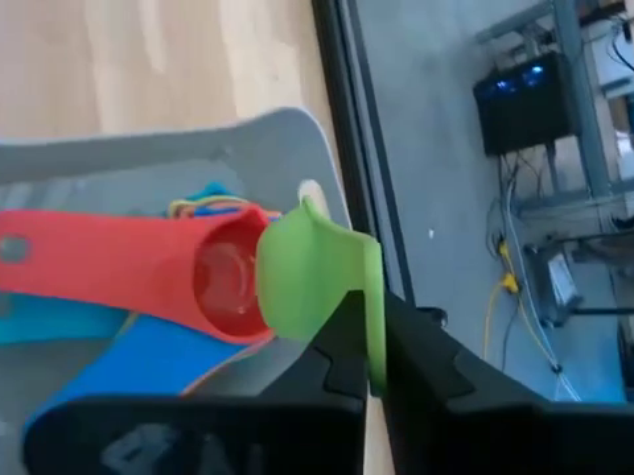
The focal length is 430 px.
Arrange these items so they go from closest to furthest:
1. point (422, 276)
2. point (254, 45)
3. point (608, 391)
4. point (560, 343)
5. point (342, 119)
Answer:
point (254, 45), point (342, 119), point (422, 276), point (560, 343), point (608, 391)

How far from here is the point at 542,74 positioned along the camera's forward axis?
2652mm

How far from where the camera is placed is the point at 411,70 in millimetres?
2283

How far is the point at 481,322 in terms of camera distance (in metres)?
2.441

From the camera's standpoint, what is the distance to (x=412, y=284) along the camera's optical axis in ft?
6.558

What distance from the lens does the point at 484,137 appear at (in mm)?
2866

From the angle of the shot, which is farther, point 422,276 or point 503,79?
point 503,79

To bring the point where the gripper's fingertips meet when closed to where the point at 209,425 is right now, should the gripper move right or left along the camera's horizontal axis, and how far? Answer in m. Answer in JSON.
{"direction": "left", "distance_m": 0.020}

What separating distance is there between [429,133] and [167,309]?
2.321m

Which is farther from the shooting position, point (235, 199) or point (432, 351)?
point (235, 199)

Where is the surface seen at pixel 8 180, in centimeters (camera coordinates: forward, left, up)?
(19.8, 14.3, 2.7)

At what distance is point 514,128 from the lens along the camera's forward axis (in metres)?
2.768

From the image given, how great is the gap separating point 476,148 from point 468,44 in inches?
29.80

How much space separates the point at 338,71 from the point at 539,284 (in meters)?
3.195

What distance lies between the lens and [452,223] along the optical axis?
2347 millimetres

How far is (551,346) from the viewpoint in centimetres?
315.7

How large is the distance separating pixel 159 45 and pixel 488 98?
296.7 cm

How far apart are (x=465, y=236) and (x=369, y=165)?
86.84 inches

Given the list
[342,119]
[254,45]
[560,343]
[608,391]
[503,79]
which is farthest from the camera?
[608,391]

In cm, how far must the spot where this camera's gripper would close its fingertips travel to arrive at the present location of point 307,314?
2.5

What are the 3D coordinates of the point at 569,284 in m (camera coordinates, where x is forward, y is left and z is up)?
(3.263, -1.943, -0.360)

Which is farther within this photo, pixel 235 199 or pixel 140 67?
pixel 140 67

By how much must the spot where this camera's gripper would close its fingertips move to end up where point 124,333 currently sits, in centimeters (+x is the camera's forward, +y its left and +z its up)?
(6.2, 8.8, -2.0)

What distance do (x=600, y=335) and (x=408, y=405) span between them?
4.819 m

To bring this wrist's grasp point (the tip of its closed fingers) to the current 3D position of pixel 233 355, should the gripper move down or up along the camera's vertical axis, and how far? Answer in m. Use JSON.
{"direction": "down", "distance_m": 0.037}

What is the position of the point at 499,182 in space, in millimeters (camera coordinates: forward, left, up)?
(2908, -1248, 374)

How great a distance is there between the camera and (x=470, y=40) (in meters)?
2.918
